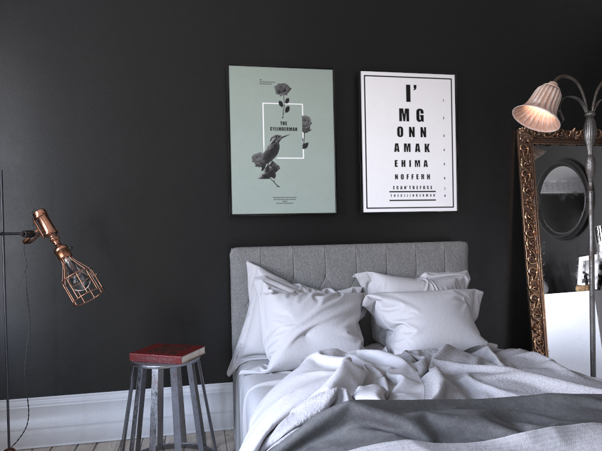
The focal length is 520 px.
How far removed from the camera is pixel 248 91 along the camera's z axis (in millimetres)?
3700

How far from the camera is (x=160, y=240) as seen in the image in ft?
11.9

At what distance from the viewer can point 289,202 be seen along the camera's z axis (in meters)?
3.77

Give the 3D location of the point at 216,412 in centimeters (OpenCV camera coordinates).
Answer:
(-60, 125, 370)

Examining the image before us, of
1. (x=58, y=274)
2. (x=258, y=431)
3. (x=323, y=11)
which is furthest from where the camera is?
(x=323, y=11)

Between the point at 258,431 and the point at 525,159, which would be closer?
the point at 258,431

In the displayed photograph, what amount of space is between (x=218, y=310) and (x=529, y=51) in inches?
125

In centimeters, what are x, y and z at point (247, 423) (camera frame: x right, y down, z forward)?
(-28, 98, 271)

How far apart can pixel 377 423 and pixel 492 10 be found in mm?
3609

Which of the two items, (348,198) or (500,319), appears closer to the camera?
(348,198)

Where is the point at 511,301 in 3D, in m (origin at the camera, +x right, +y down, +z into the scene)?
(1.69, 0.53, 4.18)

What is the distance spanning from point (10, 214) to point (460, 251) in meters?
3.16

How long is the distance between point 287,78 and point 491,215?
75.6 inches

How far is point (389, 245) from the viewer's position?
382 centimetres

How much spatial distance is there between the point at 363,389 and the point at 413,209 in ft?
6.85

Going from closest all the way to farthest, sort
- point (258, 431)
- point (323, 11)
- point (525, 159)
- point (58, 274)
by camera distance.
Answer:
point (258, 431) → point (58, 274) → point (323, 11) → point (525, 159)

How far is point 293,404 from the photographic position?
217 centimetres

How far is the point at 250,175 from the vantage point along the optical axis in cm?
371

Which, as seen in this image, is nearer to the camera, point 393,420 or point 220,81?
point 393,420

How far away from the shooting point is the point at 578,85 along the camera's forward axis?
139 inches

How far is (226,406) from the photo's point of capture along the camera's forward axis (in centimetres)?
372

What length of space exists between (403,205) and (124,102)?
2.13 metres

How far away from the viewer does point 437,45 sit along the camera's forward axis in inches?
159
